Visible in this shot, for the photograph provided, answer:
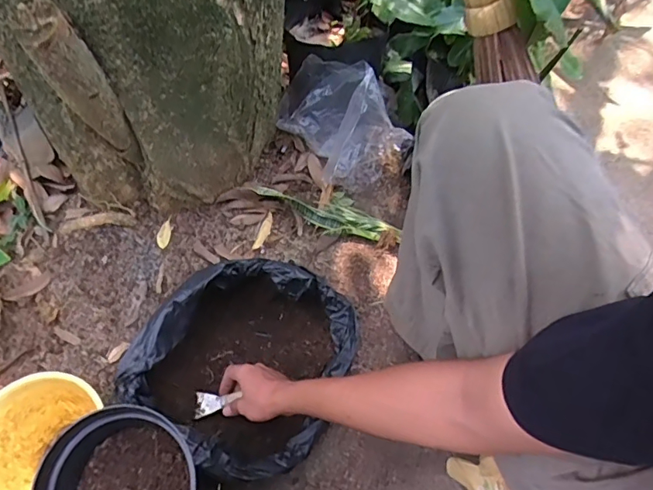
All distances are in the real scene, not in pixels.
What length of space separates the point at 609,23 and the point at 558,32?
883 millimetres

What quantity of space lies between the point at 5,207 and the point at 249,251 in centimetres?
45.6

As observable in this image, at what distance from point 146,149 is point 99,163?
10.3 cm

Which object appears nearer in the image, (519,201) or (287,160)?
(519,201)

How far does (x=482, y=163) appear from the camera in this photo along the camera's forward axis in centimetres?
37.8

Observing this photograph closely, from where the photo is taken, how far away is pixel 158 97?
25.78 inches

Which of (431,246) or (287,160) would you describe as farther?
(287,160)

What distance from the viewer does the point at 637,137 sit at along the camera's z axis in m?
1.076

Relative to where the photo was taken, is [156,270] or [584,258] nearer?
[584,258]

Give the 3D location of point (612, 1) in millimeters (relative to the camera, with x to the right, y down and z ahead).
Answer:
(694, -592, 1223)

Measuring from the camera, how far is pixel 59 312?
2.613ft

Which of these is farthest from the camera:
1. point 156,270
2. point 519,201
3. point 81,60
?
point 156,270

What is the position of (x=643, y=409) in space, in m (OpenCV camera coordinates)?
(0.179, 0.094, 0.286)

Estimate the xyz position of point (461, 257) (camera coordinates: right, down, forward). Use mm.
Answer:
(113, 11, 417)

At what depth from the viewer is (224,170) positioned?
2.710ft

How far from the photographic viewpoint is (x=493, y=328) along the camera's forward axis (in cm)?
43.2

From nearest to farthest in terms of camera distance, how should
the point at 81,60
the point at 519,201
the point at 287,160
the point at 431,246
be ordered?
the point at 519,201 < the point at 431,246 < the point at 81,60 < the point at 287,160

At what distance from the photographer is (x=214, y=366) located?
0.752m

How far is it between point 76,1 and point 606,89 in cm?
109.8

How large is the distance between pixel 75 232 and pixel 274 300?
38.4cm

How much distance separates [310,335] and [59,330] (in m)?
0.420

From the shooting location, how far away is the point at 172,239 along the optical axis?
2.789 feet

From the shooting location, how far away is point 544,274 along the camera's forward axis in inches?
15.06
